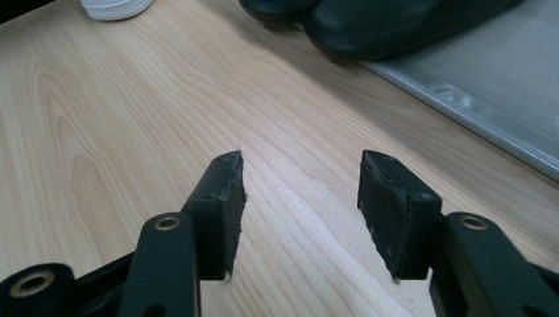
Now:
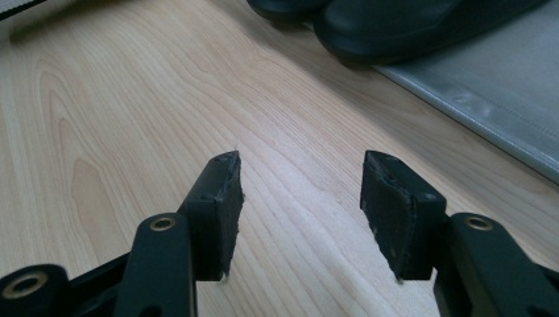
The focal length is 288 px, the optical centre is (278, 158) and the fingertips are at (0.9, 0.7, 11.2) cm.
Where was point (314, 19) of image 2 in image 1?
[304, 19]
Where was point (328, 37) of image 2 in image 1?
[317, 35]
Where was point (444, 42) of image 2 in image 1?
[427, 39]
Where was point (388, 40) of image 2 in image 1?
[373, 37]
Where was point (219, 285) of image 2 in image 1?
[223, 285]
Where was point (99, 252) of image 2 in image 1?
[99, 242]
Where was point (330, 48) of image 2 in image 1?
[319, 45]
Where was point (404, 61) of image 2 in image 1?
[389, 57]
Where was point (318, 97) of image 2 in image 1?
[309, 92]
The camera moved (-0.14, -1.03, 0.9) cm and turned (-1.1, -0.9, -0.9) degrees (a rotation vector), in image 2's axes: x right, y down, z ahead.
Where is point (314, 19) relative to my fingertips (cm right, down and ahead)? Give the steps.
In image 1: (304, 19)
Lens distortion: small
Without the rotation = (304, 19) rotated by (1.1, 0.9, 0.9) degrees = (311, 12)
Parallax in y = 12 - 19 = -7 px, too small to triangulate
Estimated depth ≈ 23.6 cm
Right of the camera = (x - centre x) × depth / focal length = (314 - 278) × 23.6 / 288 = 3.0 cm
Down from the camera = (y - centre y) × depth / focal length = (19 - 158) × 23.6 / 288 = -11.4 cm
From the fingertips = (right, down, depth) - fingertips = (3.0, -11.4, 23.6) - (0.9, 0.7, 11.2) = (2.1, -12.1, 12.4) cm
Between the fingers? no
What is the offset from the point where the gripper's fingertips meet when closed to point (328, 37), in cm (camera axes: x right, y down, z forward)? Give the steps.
In image 1: (317, 35)
Lens distortion: small
Without the rotation = (317, 35) rotated by (1.1, 0.9, 0.9) degrees = (324, 29)
Parallax in y = 29 - 37 = -8 px, too small to triangulate
Estimated depth ≈ 21.6 cm
Right of the camera = (x - centre x) × depth / focal length = (328 - 278) × 21.6 / 288 = 3.8 cm
Down from the camera = (y - centre y) × depth / focal length = (37 - 158) × 21.6 / 288 = -9.1 cm
From the fingertips = (right, down, depth) - fingertips = (3.8, -9.1, 21.6) - (0.9, 0.7, 11.2) = (2.9, -9.8, 10.4) cm
Between the fingers? no
